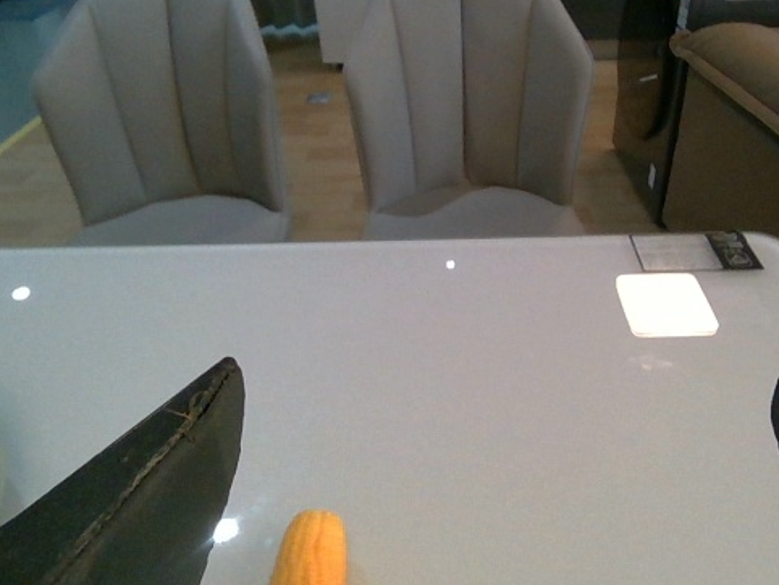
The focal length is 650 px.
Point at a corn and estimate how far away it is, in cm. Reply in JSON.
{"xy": [309, 577], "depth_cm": 37.0}
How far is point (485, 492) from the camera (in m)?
0.48
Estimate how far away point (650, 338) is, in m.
0.64
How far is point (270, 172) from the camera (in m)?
1.27
